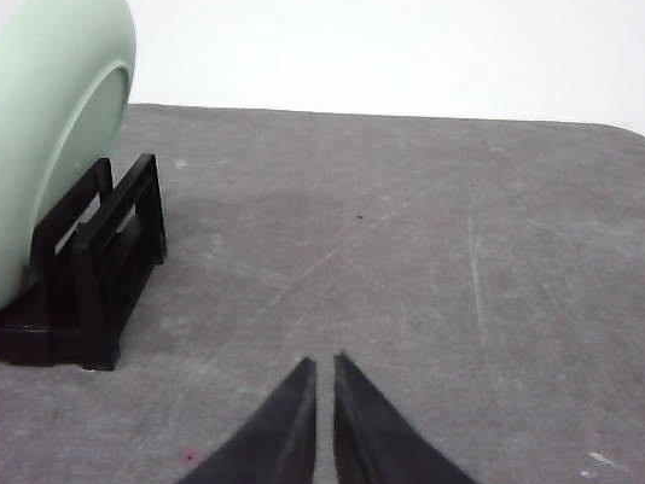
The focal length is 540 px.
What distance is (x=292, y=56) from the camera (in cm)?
66.4

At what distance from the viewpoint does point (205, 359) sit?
0.302m

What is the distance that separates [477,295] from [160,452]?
224 mm

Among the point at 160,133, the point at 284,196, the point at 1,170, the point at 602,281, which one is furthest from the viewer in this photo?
the point at 160,133

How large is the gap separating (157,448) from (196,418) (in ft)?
0.075

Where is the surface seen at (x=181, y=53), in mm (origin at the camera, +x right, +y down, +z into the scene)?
(-170, -228, 664)

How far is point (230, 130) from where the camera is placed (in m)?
0.624

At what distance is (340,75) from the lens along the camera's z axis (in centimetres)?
67.3

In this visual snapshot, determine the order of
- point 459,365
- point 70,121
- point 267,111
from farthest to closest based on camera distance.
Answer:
point 267,111, point 459,365, point 70,121

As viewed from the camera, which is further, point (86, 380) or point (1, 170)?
point (86, 380)

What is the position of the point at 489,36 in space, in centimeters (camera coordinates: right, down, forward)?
(19.8, -24.3, 64.9)

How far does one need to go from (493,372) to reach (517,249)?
149 millimetres

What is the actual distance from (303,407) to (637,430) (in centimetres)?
24.6

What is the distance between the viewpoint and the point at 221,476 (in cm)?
7.7

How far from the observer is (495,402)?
28.5cm

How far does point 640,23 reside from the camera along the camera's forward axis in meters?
0.639

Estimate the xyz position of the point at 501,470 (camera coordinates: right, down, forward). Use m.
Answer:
(0.082, 0.104, 0.249)

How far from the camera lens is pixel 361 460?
0.083m

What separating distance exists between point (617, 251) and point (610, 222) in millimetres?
51

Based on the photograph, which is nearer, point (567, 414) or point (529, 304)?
point (567, 414)

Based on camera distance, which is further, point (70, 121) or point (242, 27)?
point (242, 27)

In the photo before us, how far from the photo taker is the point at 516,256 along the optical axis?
416 mm

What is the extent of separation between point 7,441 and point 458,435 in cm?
21.0
